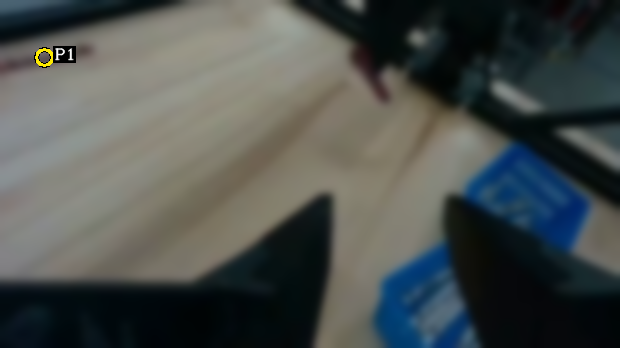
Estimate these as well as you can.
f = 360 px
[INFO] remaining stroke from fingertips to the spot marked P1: 10.5 in
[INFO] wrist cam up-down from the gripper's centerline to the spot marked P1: 0.8 in up
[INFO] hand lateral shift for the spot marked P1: 12.7 in to the left
